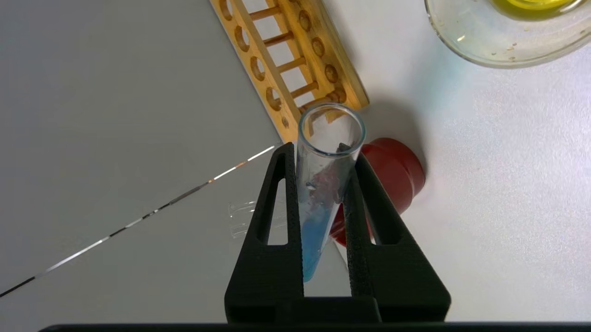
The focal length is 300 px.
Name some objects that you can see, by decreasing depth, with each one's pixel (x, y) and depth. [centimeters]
- wooden test tube rack: [306, 26], 30.3 cm
- red container: [401, 173], 27.0 cm
- clear glass bowl: [496, 33], 18.0 cm

